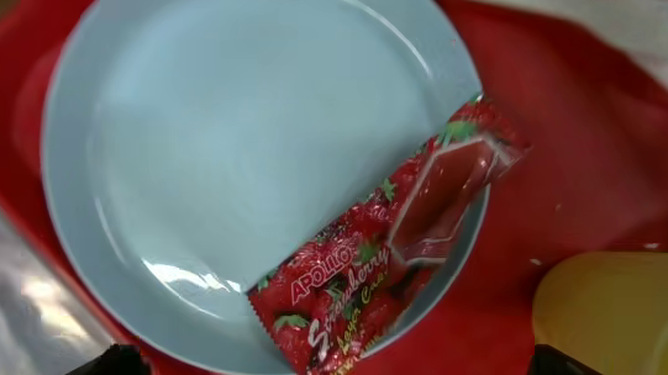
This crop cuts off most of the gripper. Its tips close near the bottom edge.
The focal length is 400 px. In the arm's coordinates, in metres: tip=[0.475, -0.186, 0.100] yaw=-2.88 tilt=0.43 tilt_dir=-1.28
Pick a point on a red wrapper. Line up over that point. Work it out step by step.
Red wrapper: pixel (388, 252)
Where the gripper would land: (336, 296)
Error right in the picture: about 0.021 m
Error up in the picture: about 0.020 m
Picture right, in the arm's axes = (cos(yaw), sin(yaw)) = (cos(-2.88), sin(-2.88)) = (-0.966, -0.259)
Picture up, in the arm's axes = (-sin(yaw), cos(yaw)) = (0.259, -0.966)
Move = error right * picture right + error up * picture up = 0.021 * (-0.966, -0.259) + 0.020 * (0.259, -0.966) = (-0.015, -0.025) m
Goal = tip + move = (0.475, -0.186) + (-0.015, -0.025) = (0.460, -0.211) m
Length of the move = sqrt((-0.015)^2 + (-0.025)^2) = 0.029 m
Lined up already (within 0.02 m)? 0.029 >= 0.02, so no
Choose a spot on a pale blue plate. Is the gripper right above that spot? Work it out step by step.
Pale blue plate: pixel (226, 147)
Where the gripper would land: (336, 296)
Error right in the picture: about -0.053 m
Error up in the picture: about 0.067 m
Picture right, in the arm's axes = (cos(yaw), sin(yaw)) = (cos(-2.88), sin(-2.88)) = (-0.966, -0.259)
Picture up, in the arm's axes = (-sin(yaw), cos(yaw)) = (0.259, -0.966)
Move = error right * picture right + error up * picture up = -0.053 * (-0.966, -0.259) + 0.067 * (0.259, -0.966) = (0.069, -0.051) m
Goal = tip + move = (0.475, -0.186) + (0.069, -0.051) = (0.544, -0.237) m
Length of the move = sqrt(0.069^2 + (-0.051)^2) = 0.086 m
Lined up (within 0.02 m)? 0.086 >= 0.02, so no
